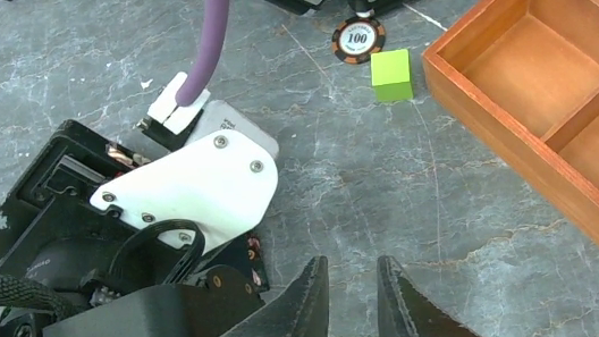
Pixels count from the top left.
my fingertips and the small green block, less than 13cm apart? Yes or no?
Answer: no
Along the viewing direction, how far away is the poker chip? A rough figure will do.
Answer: About 36cm from the camera.
